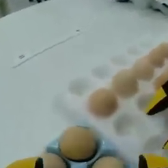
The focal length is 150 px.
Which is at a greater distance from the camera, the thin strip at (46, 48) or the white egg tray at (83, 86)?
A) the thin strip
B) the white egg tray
A
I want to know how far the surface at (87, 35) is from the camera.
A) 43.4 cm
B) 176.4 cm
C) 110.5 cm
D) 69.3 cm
A
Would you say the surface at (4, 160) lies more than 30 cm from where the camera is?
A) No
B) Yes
A
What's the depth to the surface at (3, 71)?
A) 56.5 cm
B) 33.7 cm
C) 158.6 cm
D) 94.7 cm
B
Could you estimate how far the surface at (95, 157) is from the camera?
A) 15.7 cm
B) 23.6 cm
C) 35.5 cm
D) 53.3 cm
A
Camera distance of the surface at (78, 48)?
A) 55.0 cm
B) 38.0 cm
B
